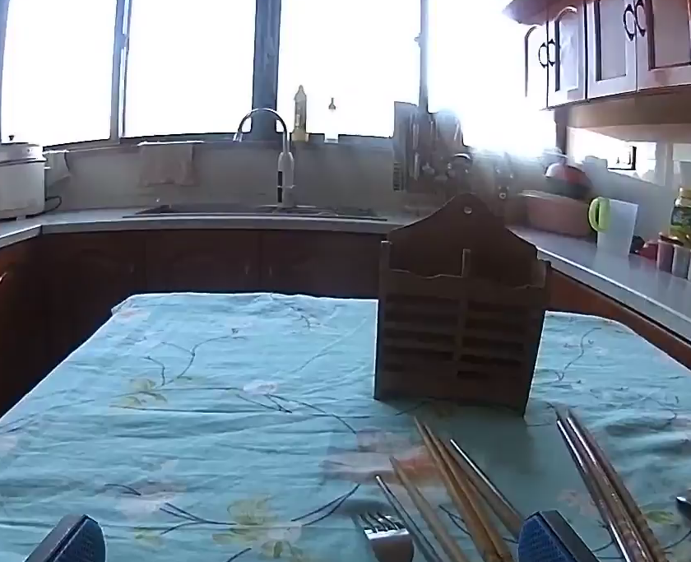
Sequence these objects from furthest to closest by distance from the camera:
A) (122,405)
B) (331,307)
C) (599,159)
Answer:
(599,159) > (331,307) > (122,405)

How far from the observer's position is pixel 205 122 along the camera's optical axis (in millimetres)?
2053

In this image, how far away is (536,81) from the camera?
5.813 ft

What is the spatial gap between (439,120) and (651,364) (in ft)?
4.527

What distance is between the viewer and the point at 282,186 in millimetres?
1799

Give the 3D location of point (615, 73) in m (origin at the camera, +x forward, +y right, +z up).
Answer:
(1.233, 0.775, 0.627)

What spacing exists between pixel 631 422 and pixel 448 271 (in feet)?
0.739

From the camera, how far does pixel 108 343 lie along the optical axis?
1.714ft

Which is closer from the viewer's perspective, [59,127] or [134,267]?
[134,267]

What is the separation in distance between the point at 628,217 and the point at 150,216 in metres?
1.409

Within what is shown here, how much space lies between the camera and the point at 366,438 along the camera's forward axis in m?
0.366

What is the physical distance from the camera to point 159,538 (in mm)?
236

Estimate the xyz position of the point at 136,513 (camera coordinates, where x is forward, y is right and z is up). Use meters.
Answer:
(0.255, -0.122, -0.132)

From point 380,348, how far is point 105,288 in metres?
1.248

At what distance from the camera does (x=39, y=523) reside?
229 mm

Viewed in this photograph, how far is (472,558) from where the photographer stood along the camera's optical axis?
241 mm

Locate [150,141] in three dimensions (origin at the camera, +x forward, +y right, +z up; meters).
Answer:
(2.006, -0.812, 0.623)

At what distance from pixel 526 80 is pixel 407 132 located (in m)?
0.612

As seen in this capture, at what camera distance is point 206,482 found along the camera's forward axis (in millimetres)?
295

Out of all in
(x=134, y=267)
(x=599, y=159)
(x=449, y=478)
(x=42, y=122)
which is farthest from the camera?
(x=42, y=122)

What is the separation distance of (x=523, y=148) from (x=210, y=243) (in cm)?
143.3

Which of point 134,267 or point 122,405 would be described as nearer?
point 122,405

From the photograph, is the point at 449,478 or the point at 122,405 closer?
the point at 449,478
